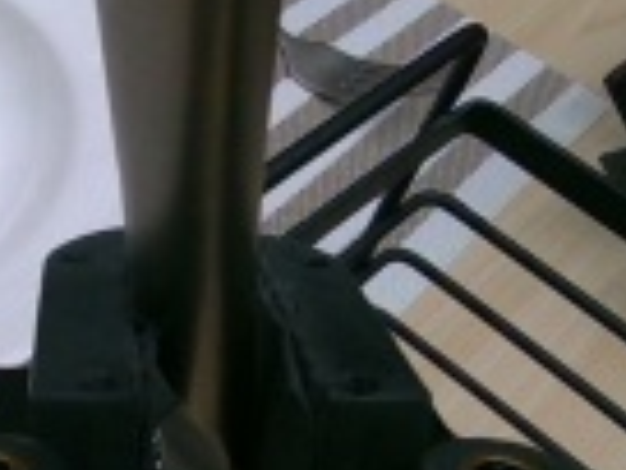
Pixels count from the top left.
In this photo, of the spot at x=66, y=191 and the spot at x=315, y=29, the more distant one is the spot at x=315, y=29.
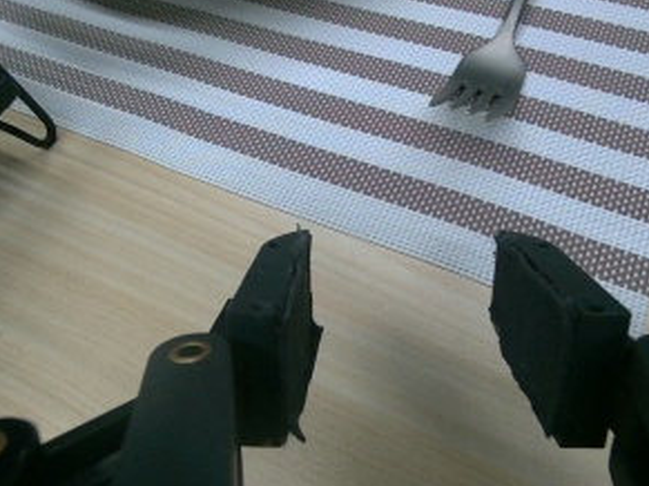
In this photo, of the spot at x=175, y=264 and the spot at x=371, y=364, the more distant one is the spot at x=175, y=264.
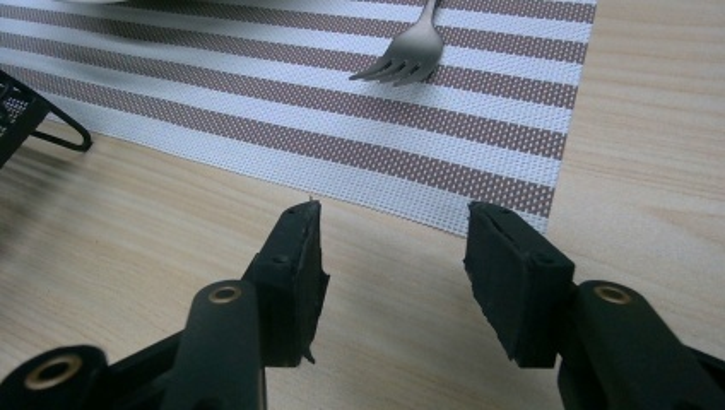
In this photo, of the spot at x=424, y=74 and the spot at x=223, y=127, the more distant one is the spot at x=223, y=127.
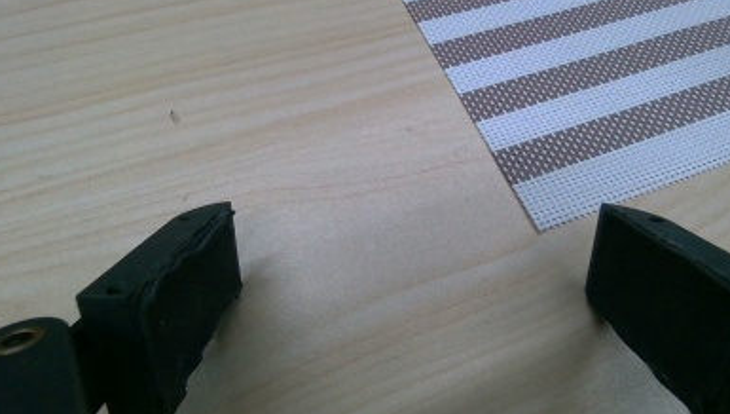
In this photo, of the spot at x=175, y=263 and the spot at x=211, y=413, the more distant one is the spot at x=211, y=413.
